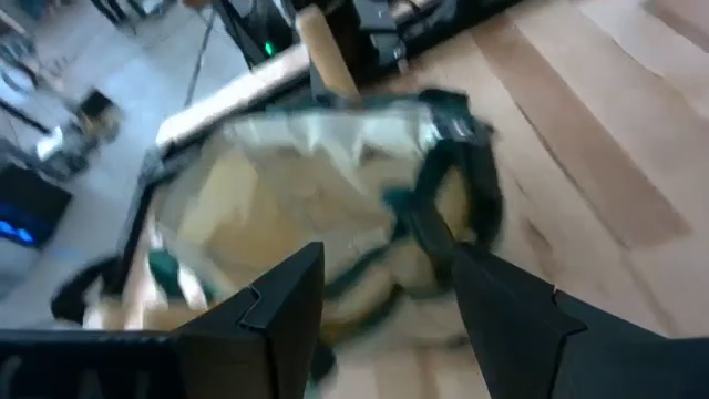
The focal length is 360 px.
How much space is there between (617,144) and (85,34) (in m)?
6.250

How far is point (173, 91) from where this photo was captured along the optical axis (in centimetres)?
321.5

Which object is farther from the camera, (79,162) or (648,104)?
(79,162)

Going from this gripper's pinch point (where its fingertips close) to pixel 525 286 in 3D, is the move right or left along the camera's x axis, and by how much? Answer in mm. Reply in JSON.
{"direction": "right", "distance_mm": 25}

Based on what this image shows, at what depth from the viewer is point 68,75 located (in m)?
4.425

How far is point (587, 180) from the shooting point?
262 mm

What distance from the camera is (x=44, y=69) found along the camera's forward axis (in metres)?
4.294

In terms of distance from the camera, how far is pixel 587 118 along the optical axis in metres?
0.289

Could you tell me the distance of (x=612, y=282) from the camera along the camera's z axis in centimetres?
22.1

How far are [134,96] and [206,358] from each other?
443.5 cm

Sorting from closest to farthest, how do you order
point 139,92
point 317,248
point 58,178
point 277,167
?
point 317,248
point 277,167
point 58,178
point 139,92

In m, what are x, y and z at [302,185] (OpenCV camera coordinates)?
(-0.033, -0.010, 0.219)

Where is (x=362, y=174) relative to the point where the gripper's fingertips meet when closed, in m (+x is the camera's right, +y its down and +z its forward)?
(-0.007, -0.035, 0.096)

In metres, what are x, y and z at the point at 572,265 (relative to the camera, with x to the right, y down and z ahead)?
(0.144, 0.042, 0.237)

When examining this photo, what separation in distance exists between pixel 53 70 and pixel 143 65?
1.332m

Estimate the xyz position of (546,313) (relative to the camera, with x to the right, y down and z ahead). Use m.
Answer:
(0.034, 0.020, 0.064)

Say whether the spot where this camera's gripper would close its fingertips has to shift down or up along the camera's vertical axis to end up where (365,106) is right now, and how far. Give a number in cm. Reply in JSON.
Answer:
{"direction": "up", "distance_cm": 7.7}

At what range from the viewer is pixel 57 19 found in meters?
4.495

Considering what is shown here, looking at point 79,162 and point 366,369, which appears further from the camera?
point 79,162

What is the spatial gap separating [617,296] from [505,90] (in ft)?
0.688

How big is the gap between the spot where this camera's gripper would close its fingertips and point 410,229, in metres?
0.042

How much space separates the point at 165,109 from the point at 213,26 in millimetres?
1194

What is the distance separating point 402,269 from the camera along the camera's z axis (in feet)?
0.508

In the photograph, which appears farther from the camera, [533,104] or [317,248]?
[533,104]

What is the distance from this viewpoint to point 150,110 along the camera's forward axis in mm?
3260

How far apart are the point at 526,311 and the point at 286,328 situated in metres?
0.045

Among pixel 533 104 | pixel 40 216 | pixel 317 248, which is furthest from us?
pixel 40 216
